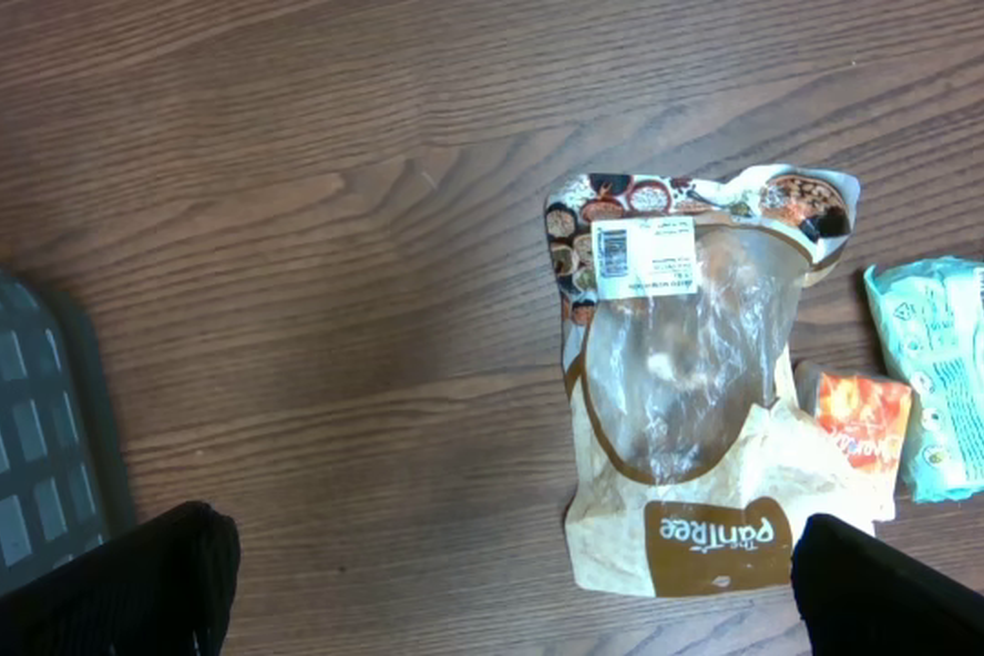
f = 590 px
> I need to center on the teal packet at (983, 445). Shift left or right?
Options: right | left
right
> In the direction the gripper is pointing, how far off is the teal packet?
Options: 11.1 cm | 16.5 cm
16.5 cm
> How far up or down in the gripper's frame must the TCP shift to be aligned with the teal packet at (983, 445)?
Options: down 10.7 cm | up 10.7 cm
down 10.7 cm
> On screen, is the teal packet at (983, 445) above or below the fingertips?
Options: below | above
above
